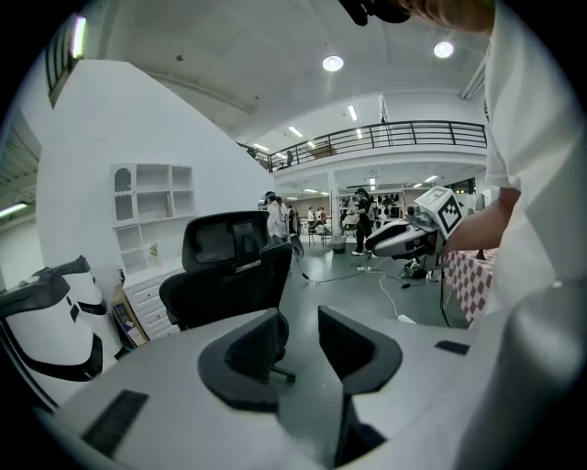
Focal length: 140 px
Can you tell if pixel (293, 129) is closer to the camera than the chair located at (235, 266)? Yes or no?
No
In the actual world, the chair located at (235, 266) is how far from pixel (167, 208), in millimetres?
1637 mm
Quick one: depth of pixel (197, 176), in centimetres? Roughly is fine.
159 cm
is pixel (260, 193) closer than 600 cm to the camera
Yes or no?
Yes
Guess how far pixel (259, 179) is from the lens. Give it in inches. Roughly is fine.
107 in
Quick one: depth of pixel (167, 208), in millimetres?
1260 mm
